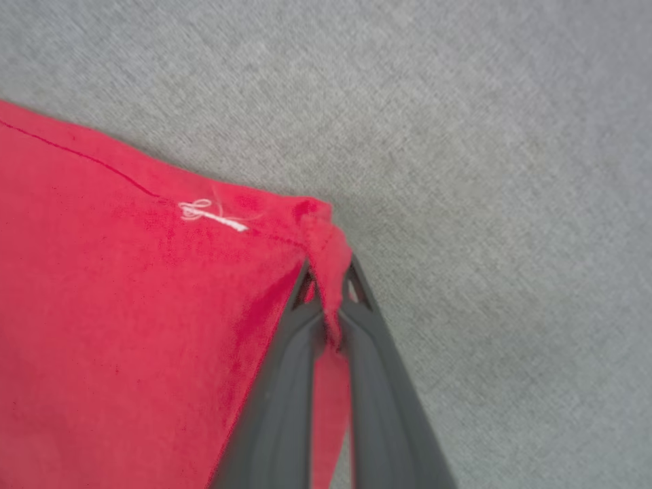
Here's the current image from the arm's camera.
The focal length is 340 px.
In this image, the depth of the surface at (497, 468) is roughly 6 in.
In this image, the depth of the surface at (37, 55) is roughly 5 in.
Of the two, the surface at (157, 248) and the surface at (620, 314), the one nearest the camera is the surface at (157, 248).
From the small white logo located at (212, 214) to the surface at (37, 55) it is 4 in.
